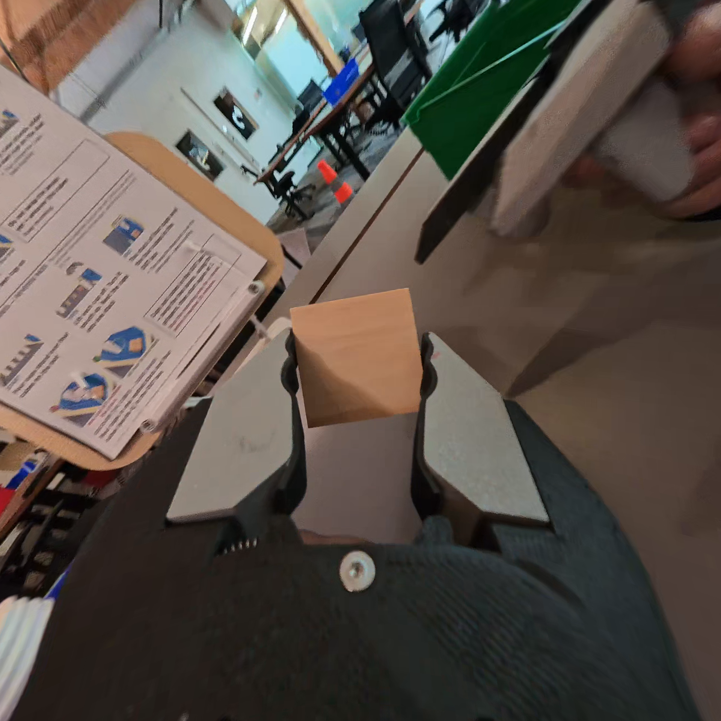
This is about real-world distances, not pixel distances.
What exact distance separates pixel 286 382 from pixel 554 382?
173 millimetres

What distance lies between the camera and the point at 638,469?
145mm

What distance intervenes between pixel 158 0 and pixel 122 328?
25.057 ft

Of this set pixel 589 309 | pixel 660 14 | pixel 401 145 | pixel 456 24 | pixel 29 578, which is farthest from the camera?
pixel 456 24

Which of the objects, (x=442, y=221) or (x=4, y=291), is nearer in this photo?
(x=442, y=221)

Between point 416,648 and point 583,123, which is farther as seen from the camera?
point 583,123

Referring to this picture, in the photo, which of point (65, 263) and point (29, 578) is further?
point (29, 578)

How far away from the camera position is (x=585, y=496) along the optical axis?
65 millimetres

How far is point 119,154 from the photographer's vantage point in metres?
0.337

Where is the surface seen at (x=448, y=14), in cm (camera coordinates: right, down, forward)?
(79.8, -312.7, 273.1)

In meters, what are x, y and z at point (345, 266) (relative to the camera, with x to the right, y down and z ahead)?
(-0.026, -0.160, 0.514)

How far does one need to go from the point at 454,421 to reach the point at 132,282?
39.5cm

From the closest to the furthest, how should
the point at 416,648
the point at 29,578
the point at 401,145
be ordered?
1. the point at 416,648
2. the point at 401,145
3. the point at 29,578

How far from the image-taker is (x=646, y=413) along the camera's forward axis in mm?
154

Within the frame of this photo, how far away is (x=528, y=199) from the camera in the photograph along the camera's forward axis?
94 millimetres

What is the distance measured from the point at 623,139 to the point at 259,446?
145 millimetres

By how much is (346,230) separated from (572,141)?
567 mm

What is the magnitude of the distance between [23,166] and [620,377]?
0.559 m

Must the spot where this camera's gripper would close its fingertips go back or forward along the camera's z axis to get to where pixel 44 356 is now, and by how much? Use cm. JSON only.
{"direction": "forward", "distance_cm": 16.5}

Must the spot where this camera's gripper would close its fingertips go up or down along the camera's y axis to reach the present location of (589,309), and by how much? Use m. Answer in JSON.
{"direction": "up", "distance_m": 0.019}

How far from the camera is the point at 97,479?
11.569ft

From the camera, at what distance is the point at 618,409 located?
0.163 metres

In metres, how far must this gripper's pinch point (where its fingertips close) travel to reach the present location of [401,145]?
0.706

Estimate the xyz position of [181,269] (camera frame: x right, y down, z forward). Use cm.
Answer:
(-20.9, -10.7, 35.3)

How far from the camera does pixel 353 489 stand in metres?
0.249

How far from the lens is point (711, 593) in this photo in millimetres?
113

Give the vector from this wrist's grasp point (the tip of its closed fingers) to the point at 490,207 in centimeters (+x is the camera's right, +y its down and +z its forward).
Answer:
(7.4, -7.1, 1.7)
